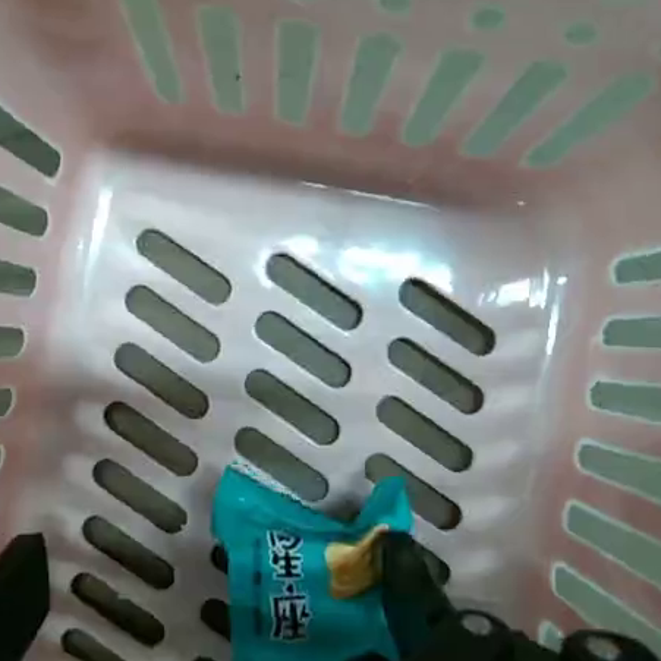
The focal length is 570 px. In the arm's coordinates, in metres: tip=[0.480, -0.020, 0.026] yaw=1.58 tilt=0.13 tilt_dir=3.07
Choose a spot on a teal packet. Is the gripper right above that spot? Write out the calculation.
Teal packet: pixel (304, 576)
Going straight down, the gripper lands at: (219, 529)
Offset right in the picture ≈ 0.023 m
Offset up in the picture ≈ -0.010 m
Picture right, in the arm's axes = (cos(yaw), sin(yaw)) = (cos(1.58), sin(1.58)) = (-0.009, 1.000)
Picture up, in the arm's axes = (-sin(yaw), cos(yaw)) = (-1.000, -0.009)
Move = offset right × picture right + offset up × picture up = 0.023 × (-0.009, 1.000) + (-0.010) × (-1.000, -0.009) = (0.010, 0.023) m
New position = tip + move = (0.480, -0.020) + (0.010, 0.023) = (0.490, 0.003) m
Distance to move = √(0.010² + 0.023²) = 0.025 m
Lined up (within 0.02 m)? 0.025 ≥ 0.02, so no
